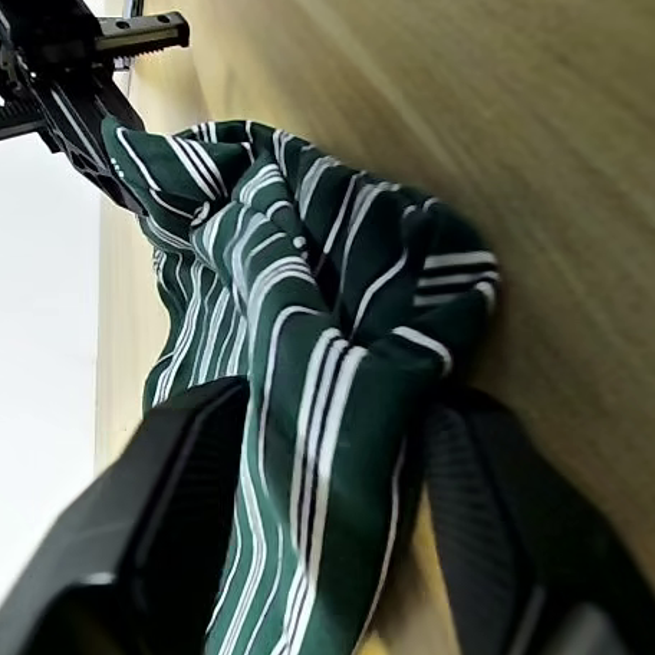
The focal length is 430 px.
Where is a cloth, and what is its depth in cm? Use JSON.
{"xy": [325, 401], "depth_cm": 9.2}
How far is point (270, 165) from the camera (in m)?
0.145
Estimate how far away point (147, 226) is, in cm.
19.3
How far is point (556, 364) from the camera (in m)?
0.074
